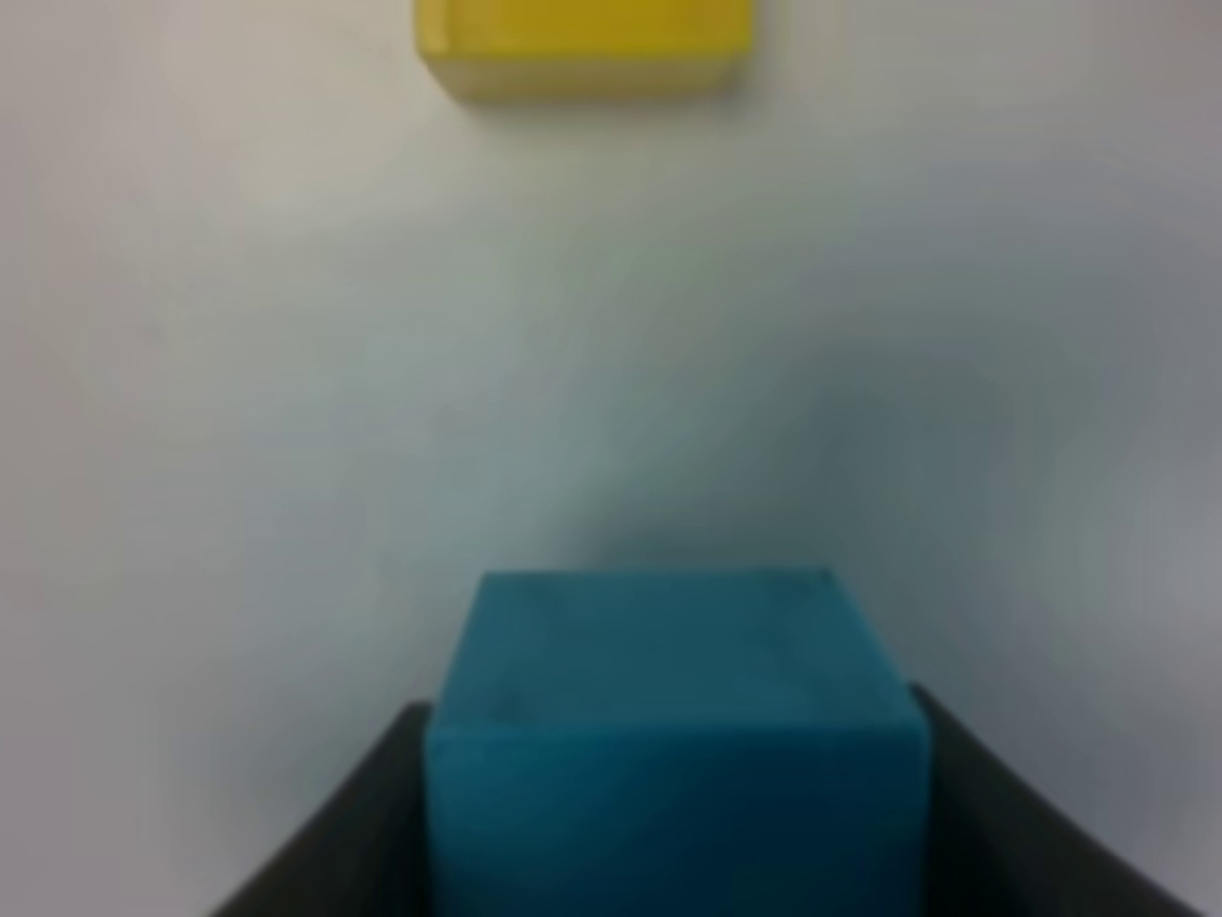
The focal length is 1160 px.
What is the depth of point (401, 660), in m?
0.183
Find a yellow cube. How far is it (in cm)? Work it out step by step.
Location: (589, 46)
Edge pixels: (419, 52), (753, 52)
Size in pixels = 753 − 419 = 334 px
Actual size ≈ 4.0 cm
Depth = focal length × actual size ÷ size in pixels = 1160 × 4.0 ÷ 334 = 13.9 cm
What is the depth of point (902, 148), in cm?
17.6
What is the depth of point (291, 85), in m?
0.167
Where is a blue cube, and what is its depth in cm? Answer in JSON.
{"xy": [674, 736], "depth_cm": 10.8}
